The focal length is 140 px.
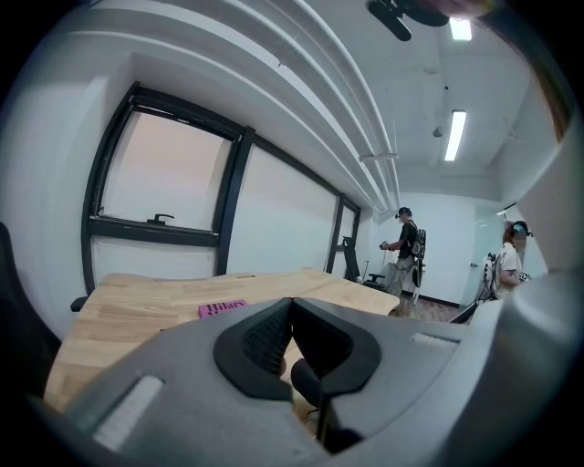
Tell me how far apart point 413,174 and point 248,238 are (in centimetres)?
428.8

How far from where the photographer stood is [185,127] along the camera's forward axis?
65.4 cm

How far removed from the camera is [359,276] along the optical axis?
5.788 feet

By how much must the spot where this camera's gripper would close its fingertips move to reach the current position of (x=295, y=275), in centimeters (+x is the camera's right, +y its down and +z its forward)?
(0.9, 26.3, 85.2)

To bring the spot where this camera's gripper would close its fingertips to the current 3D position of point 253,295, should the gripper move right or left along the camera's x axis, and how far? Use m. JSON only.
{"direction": "left", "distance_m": 0.184}

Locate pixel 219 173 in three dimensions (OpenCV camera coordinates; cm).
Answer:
(-54.5, -42.8, 91.2)

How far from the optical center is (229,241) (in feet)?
3.090

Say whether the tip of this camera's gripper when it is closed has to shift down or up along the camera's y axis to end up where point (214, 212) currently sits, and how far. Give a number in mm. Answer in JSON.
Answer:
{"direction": "up", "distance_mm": 195}

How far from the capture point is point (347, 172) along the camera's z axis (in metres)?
1.628

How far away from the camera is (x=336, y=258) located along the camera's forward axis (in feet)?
7.568

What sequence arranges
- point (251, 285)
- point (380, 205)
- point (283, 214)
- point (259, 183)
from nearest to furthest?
point (251, 285) → point (259, 183) → point (283, 214) → point (380, 205)

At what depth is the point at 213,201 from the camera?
923 millimetres

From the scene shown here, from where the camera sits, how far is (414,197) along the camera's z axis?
280.1 cm

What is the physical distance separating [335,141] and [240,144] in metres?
0.955

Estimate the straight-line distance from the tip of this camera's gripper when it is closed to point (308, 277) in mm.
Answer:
895

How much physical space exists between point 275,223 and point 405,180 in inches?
150.59

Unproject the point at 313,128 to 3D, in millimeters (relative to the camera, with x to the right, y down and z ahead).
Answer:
(189, -945, 1083)

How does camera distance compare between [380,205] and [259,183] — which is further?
[380,205]

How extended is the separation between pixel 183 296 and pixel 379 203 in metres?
3.489

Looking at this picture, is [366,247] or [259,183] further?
[366,247]

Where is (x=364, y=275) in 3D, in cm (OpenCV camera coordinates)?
(154.6, 97.0, 269.7)

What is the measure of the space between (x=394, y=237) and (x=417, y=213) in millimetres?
855

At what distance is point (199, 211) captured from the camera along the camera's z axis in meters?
0.860

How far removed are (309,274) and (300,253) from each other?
63.1 cm

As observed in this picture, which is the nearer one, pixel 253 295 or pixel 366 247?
pixel 253 295

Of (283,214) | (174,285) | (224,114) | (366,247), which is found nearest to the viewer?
(174,285)

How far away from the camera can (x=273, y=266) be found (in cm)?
138.5
